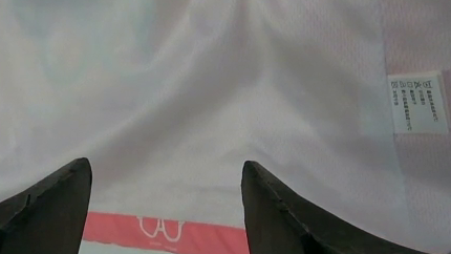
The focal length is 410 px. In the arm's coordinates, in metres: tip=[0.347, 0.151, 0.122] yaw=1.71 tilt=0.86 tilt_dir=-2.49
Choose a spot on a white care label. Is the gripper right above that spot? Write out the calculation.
White care label: pixel (419, 102)
Spot straight below the gripper: (256, 129)
Gap right in the image ≈ 0.078 m
Gap up in the image ≈ 0.021 m
Image right, in the arm's axes = (cos(yaw), sin(yaw)) = (cos(1.71), sin(1.71)) = (-0.139, 0.990)
Image up, in the arm's axes = (-sin(yaw), cos(yaw)) = (-0.990, -0.139)
Move = gap right × image right + gap up × image up = 0.078 × (-0.139, 0.990) + 0.021 × (-0.990, -0.139) = (-0.032, 0.074) m
Goal = tip + move = (0.347, 0.151) + (-0.032, 0.074) = (0.315, 0.225) m
Length of the move = √((-0.032)² + 0.074²) = 0.081 m
Lined up (within 0.02 m)? 0.081 ≥ 0.02, so no
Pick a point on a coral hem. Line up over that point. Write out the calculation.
Coral hem: pixel (160, 234)
Spot straight below the gripper: (256, 129)
Gap right in the image ≈ -0.069 m
Gap up in the image ≈ -0.081 m
Image right, in the arm's axes = (cos(yaw), sin(yaw)) = (cos(1.71), sin(1.71)) = (-0.139, 0.990)
Image up, in the arm's axes = (-sin(yaw), cos(yaw)) = (-0.990, -0.139)
Move = gap right × image right + gap up × image up = -0.069 × (-0.139, 0.990) + (-0.081) × (-0.990, -0.139) = (0.090, -0.057) m
Goal = tip + move = (0.347, 0.151) + (0.090, -0.057) = (0.437, 0.094) m
Length of the move = √(0.090² + (-0.057)²) = 0.107 m
Lined up before the move (within 0.02 m)? 0.107 ≥ 0.02, so no
